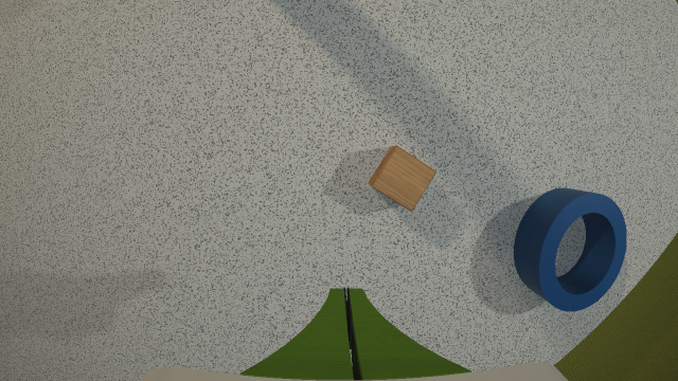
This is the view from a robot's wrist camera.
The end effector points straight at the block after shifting 2 inches right and 2 inches up.
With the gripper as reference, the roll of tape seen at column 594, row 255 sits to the right.
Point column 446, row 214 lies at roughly 11 inches from the camera.
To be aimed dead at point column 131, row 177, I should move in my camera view up.
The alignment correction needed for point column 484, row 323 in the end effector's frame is 6 inches right and 4 inches down.
